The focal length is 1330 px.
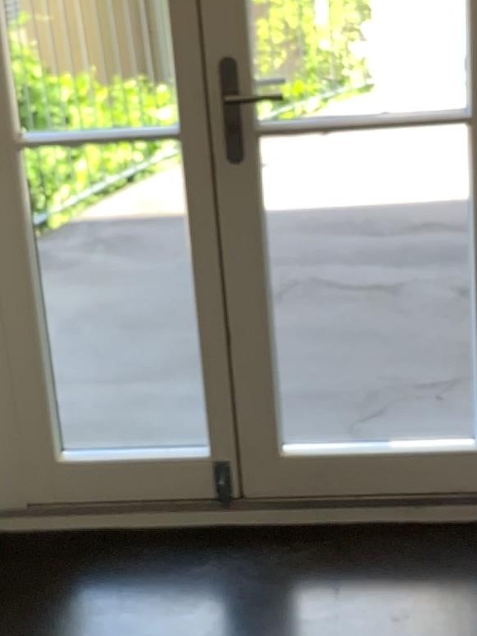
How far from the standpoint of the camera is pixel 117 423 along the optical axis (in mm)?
3187

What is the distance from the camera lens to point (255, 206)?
292 cm

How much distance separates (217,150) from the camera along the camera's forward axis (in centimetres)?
288

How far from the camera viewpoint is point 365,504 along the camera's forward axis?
10.3ft

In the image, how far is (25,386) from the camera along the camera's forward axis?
10.2ft

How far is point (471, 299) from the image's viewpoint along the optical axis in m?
2.95

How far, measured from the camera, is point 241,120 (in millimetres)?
2854

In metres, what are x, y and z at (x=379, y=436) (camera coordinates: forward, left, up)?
(3.38, -0.35, -0.30)

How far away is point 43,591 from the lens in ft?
9.75

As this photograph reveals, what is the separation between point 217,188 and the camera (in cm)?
291
